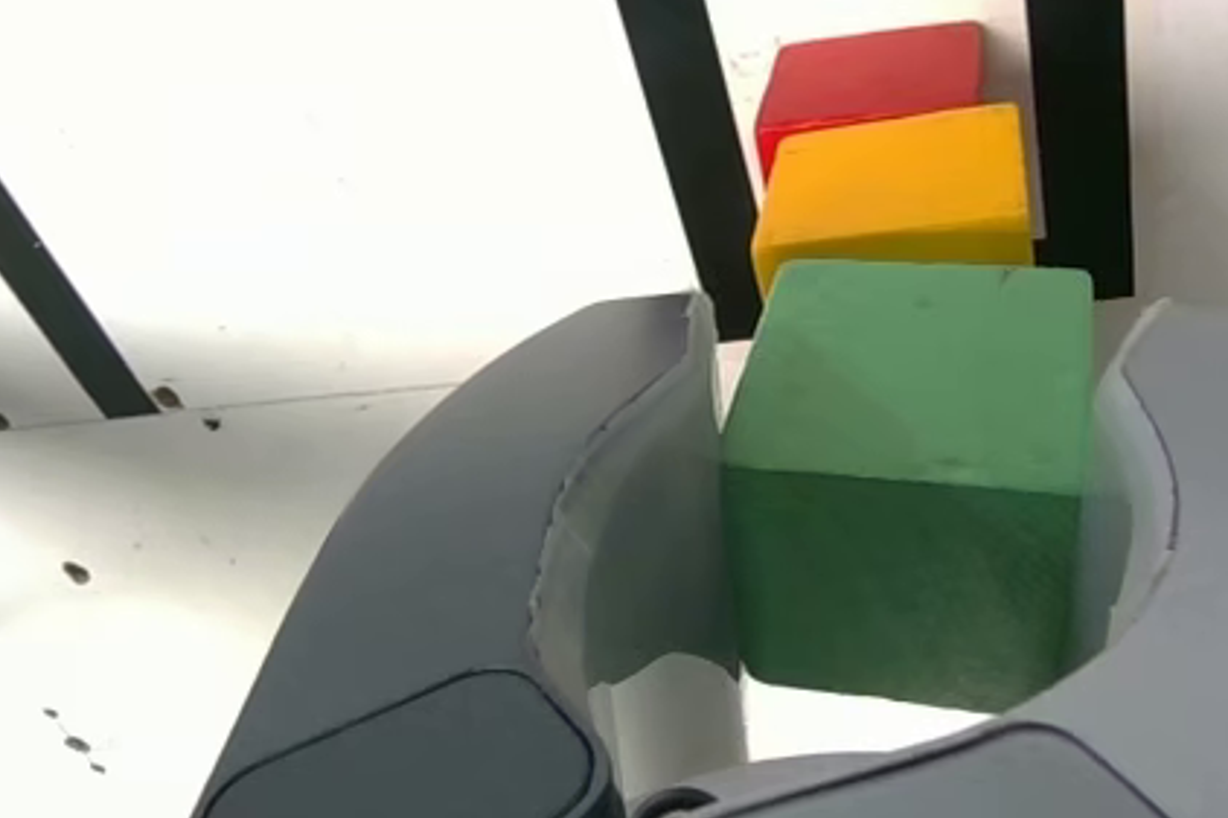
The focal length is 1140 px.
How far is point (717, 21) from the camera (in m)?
0.230
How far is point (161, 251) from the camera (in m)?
0.290
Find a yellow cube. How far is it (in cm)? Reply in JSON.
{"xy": [923, 190], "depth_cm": 16.7}
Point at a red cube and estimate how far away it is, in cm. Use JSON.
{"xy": [833, 82], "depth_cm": 21.1}
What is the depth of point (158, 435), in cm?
33.4
